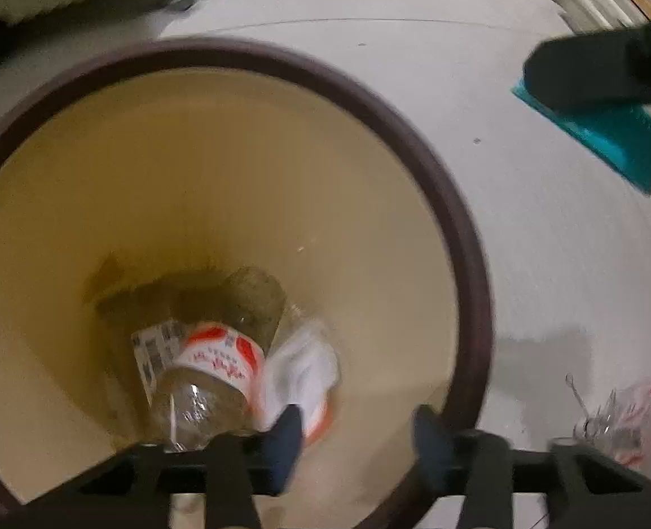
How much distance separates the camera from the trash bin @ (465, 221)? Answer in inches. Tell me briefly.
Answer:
Depth: 7.2 inches.
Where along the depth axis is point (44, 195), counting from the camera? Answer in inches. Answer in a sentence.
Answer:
Point (44, 195) sits about 7.0 inches away.
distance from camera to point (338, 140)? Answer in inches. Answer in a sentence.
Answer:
It's roughly 8.3 inches from the lens.
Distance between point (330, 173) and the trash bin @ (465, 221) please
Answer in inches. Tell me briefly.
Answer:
Close to 3.3 inches.
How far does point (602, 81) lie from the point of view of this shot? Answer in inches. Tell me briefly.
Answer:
Around 2.5 inches.
